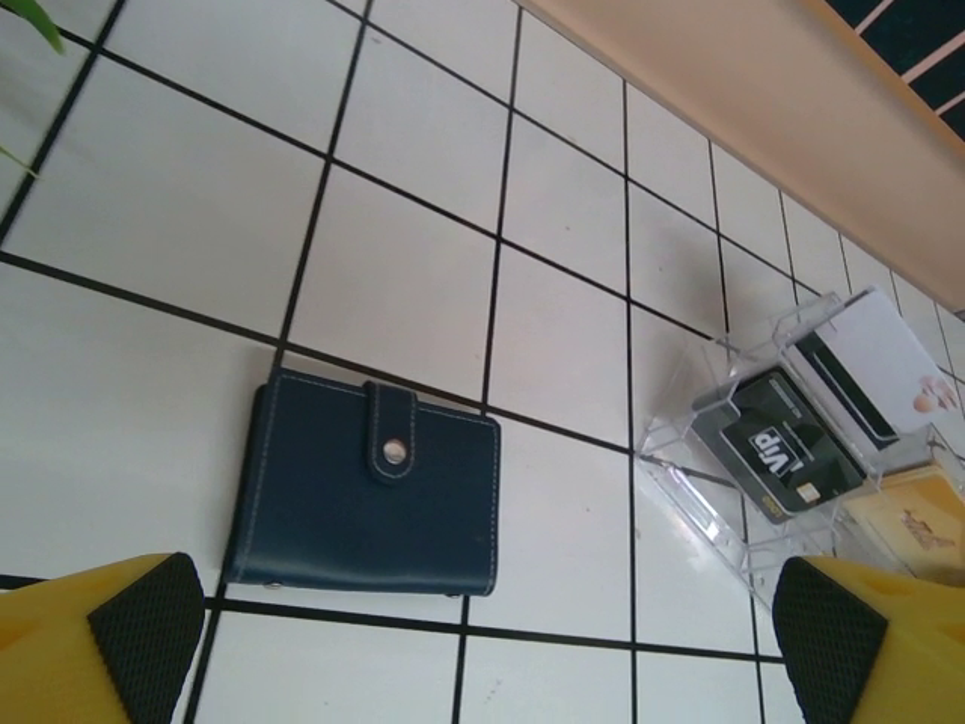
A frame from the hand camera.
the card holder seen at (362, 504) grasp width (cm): 10.5
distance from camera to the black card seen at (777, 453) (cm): 34.6
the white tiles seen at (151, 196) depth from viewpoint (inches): 9.2
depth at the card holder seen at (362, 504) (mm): 225
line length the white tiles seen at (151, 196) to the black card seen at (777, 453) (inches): 13.6
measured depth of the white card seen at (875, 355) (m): 0.338
